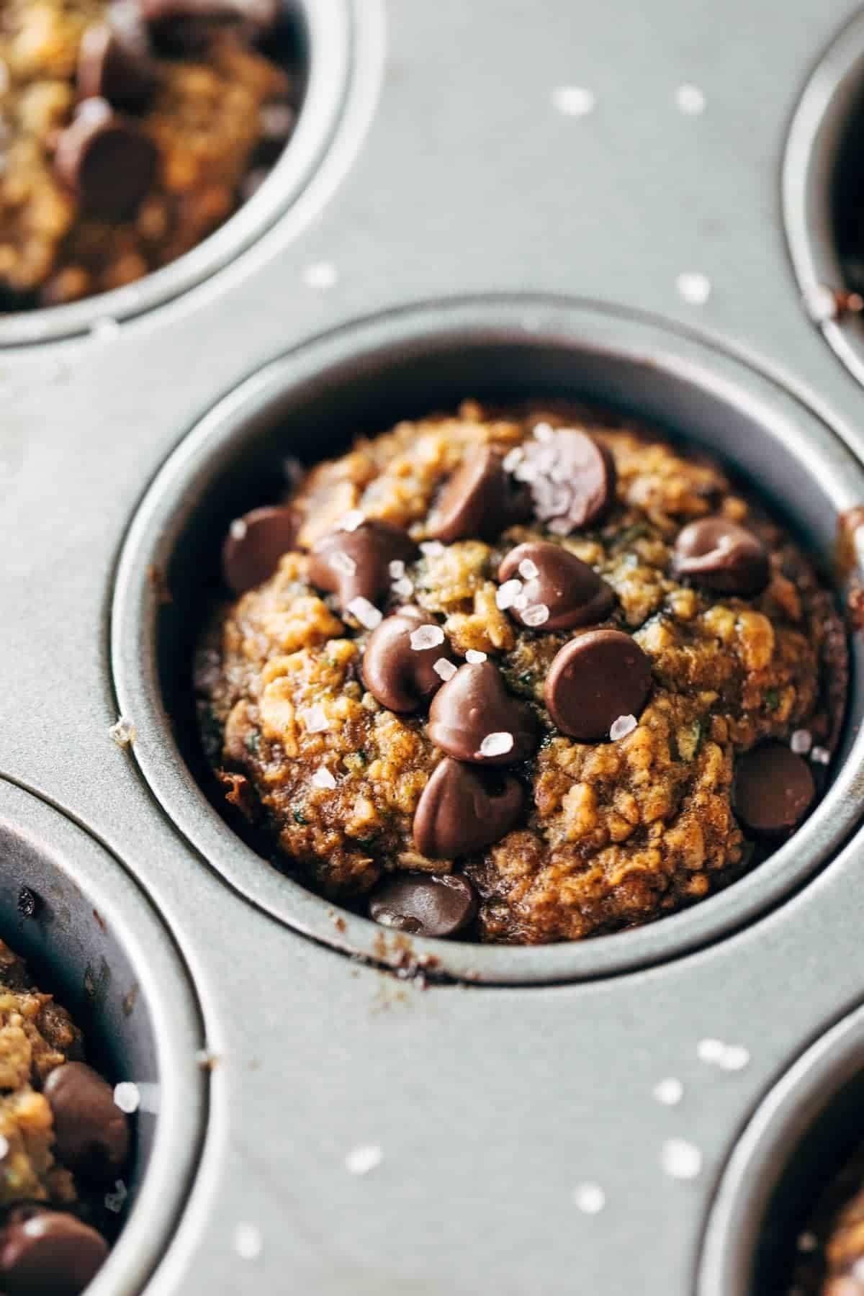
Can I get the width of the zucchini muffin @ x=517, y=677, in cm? 6.3
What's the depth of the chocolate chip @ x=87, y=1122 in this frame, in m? 0.174
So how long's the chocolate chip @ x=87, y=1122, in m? 0.011
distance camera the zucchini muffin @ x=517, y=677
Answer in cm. 18.9
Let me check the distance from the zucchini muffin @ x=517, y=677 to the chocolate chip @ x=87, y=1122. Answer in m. 0.057
